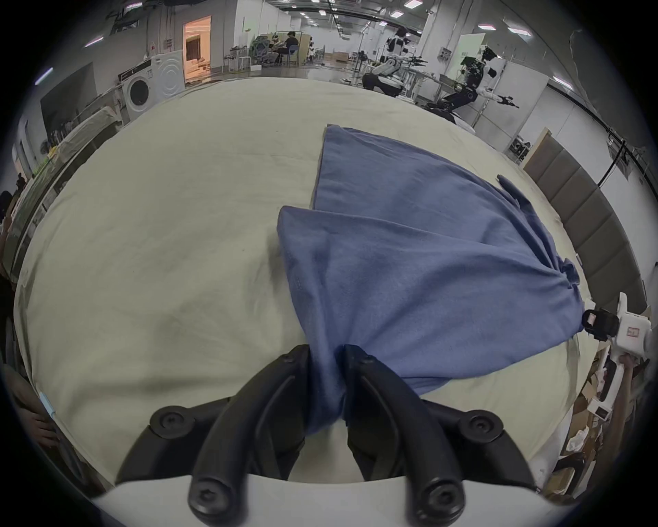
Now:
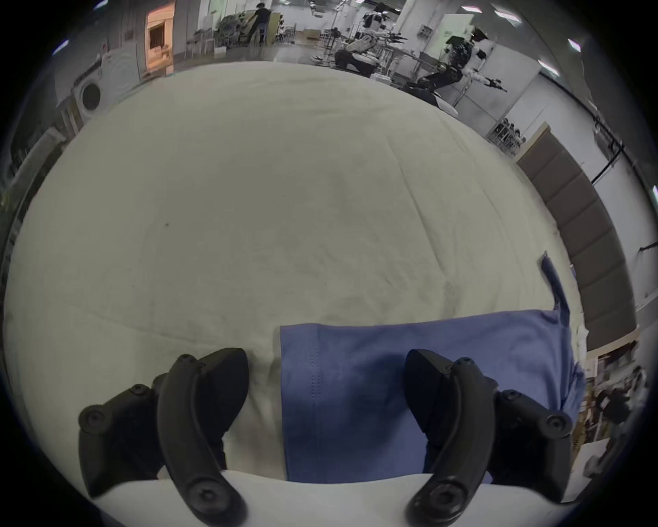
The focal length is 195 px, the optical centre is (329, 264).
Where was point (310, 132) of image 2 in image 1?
[346, 116]
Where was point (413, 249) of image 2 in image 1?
[399, 157]
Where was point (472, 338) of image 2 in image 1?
[440, 195]
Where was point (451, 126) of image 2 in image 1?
[452, 129]
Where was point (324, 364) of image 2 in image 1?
[353, 169]
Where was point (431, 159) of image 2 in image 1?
[422, 137]
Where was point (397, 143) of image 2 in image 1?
[398, 127]
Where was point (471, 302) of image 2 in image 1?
[439, 185]
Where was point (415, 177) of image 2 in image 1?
[406, 139]
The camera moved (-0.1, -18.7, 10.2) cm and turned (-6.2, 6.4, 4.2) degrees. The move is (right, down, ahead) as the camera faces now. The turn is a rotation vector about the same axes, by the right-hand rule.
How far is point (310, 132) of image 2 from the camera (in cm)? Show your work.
Match in image 1: (346, 116)
Lens distortion: too large to triangulate
Depth: about 18.5 cm
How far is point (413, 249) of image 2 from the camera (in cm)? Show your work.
Match in image 1: (399, 157)
Lens distortion: too large to triangulate
Depth: about 14.7 cm
